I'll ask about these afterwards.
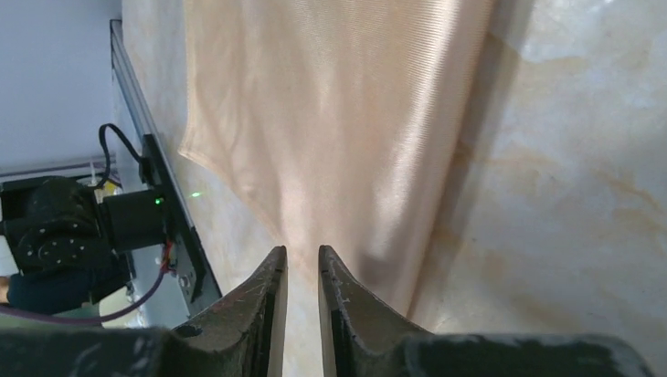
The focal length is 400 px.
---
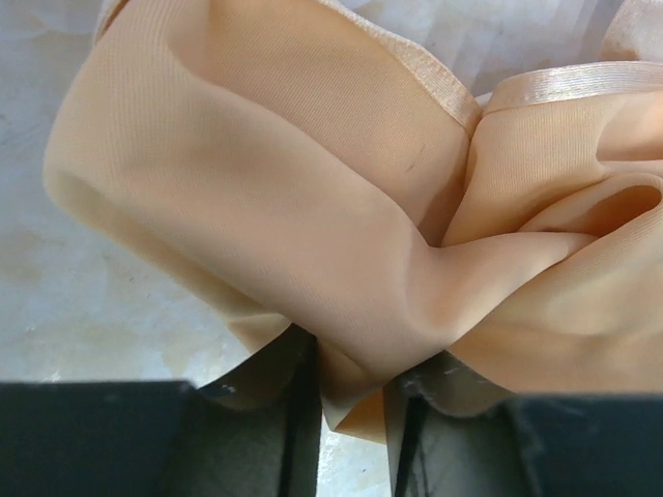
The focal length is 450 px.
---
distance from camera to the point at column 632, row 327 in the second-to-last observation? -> 91 mm.
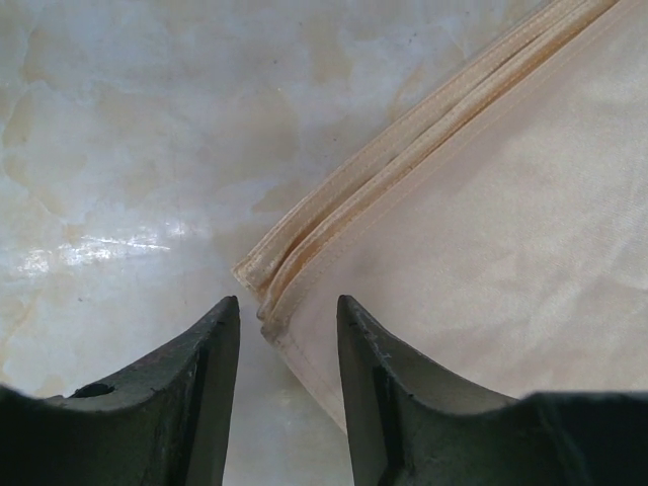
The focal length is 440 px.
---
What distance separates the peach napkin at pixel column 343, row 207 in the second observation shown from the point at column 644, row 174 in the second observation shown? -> 96 mm.
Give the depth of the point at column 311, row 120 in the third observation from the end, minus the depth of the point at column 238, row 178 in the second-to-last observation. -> 76 mm.
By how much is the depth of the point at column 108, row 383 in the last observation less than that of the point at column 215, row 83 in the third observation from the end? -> 195 mm.
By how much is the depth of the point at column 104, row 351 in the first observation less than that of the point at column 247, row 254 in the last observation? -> 130 mm.
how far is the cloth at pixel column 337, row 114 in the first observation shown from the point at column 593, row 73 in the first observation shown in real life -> 95 mm.
